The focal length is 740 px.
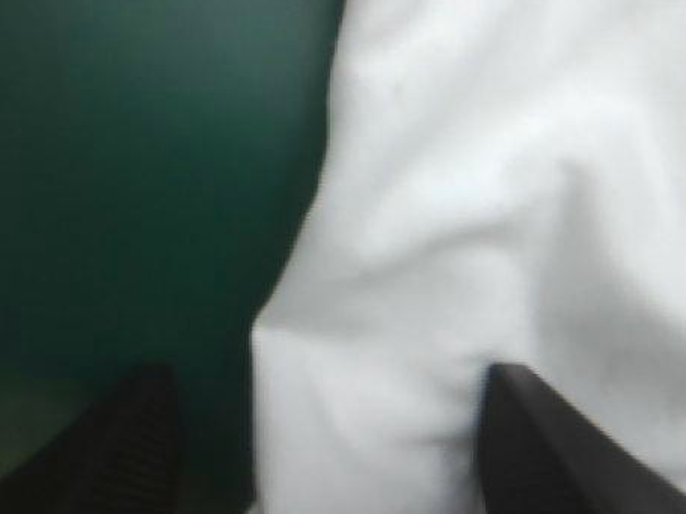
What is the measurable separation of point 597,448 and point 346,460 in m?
0.04

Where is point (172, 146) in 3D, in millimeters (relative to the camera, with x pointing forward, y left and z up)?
(113, 26, 17)

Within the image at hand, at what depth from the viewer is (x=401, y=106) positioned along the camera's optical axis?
0.361 ft

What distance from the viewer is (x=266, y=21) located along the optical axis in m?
0.11

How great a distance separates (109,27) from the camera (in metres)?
0.11

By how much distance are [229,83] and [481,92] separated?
3.9 centimetres

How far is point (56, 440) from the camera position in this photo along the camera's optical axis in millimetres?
92

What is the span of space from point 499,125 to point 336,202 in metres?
0.03

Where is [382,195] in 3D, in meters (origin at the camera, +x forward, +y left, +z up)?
(0.110, -0.006, 0.009)

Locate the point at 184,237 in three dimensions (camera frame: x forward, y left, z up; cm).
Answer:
(11.6, 2.5, 0.3)

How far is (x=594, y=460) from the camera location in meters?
0.09

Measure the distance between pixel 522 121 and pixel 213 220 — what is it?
0.166 feet

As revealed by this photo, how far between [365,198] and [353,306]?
0.055 feet

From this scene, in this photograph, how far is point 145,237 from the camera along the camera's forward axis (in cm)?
11.5

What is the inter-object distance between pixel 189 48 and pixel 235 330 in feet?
0.15

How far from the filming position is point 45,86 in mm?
110

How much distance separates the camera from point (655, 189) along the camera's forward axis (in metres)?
0.12

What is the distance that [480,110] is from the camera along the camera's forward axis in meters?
0.11
